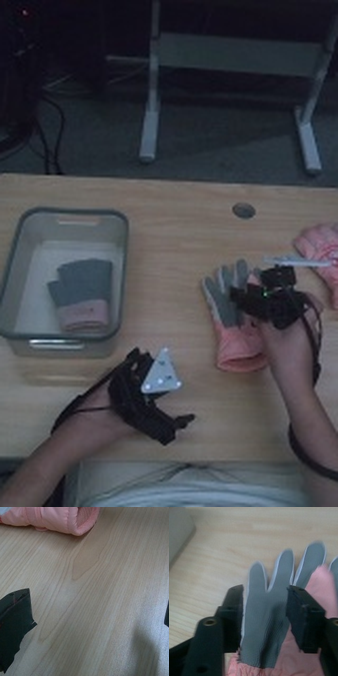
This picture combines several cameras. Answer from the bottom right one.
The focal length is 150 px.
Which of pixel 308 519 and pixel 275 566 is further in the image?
pixel 308 519

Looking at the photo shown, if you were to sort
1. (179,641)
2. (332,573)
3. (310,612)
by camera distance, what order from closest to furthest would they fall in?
(310,612), (332,573), (179,641)

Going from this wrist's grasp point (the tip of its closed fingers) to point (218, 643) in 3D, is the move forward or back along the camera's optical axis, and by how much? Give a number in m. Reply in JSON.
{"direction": "back", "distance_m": 0.056}

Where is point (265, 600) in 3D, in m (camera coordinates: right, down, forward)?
(0.013, 0.011, 0.173)

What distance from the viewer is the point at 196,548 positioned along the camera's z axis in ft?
0.885

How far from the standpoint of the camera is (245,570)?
223mm

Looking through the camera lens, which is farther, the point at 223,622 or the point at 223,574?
the point at 223,574

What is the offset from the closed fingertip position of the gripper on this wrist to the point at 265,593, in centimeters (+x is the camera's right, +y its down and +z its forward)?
(0.7, -0.4, 6.6)

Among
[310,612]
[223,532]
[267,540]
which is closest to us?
[310,612]

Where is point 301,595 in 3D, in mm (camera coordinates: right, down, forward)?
(27, 2, 87)

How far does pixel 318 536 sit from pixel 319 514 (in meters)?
0.049

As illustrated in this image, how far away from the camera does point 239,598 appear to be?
8.4 cm

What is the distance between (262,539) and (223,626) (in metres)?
0.203

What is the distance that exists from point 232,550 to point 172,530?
102 millimetres

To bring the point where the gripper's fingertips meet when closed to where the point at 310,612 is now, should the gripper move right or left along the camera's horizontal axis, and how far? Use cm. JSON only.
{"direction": "right", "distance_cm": 2.0}

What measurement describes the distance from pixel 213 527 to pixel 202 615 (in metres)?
0.176

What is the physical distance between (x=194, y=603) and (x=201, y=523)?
0.179 m

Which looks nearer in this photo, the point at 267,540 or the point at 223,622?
the point at 223,622

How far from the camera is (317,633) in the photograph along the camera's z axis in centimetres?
7.4

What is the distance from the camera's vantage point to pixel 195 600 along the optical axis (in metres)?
0.215

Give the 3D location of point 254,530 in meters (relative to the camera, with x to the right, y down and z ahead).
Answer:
(0.002, -0.104, 0.262)

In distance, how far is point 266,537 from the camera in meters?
0.248

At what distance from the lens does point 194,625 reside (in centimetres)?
19.6

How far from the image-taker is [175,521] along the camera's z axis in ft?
0.798

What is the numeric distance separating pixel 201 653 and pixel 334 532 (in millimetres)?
247

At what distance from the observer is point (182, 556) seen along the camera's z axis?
26.6 cm

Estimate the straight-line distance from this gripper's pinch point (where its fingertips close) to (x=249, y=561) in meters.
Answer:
0.129
